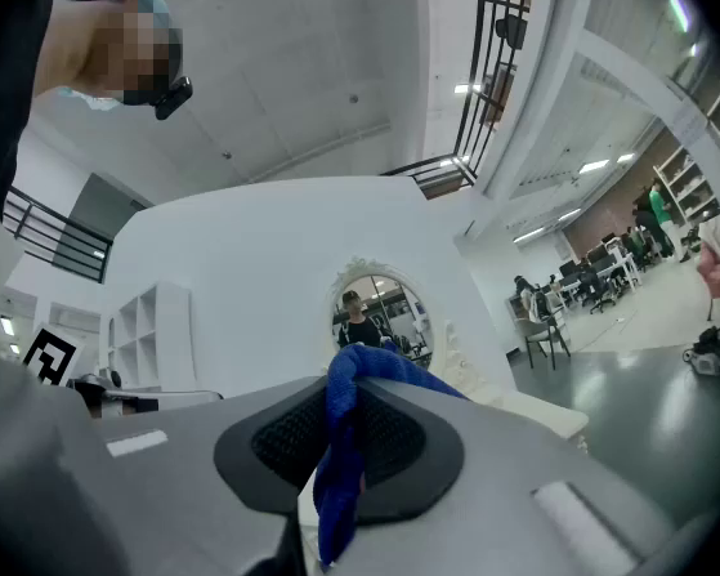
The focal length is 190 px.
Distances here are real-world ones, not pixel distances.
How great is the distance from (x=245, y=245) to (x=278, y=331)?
651 mm

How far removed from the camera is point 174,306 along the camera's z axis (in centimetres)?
99.2

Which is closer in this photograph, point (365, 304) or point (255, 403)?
point (255, 403)

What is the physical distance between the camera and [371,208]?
1096mm

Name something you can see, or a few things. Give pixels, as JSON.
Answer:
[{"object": "cloth", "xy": [340, 459]}]

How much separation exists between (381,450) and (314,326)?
0.927 m

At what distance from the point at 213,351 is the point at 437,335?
4.227 ft

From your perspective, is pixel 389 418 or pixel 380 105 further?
pixel 380 105

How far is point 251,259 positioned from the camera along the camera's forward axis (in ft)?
3.709

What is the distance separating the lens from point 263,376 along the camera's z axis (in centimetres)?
94.2

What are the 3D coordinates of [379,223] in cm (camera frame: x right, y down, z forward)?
(11.2, -36.1, 106.0)

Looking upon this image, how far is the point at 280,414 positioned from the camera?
6.3 cm

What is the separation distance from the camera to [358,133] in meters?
4.008

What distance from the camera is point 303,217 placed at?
3.765 feet

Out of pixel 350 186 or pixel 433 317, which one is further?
pixel 350 186

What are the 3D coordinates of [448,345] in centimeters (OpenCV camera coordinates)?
(39.0, 25.5, 81.2)

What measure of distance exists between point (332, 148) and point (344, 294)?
4.677 meters

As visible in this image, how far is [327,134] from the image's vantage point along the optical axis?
3.806m
